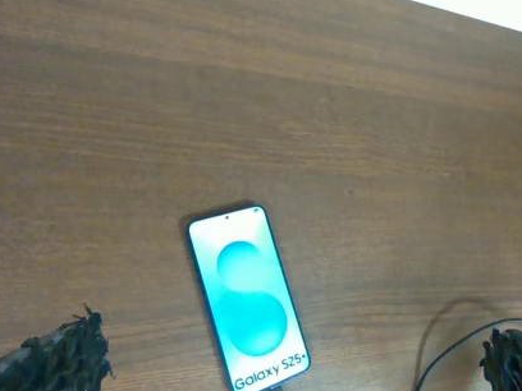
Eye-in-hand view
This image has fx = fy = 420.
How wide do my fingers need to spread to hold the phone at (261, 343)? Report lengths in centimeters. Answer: 7.2 centimeters
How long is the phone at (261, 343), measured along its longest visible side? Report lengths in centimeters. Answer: 15.8 centimeters
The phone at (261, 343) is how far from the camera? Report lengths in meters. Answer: 0.364 meters
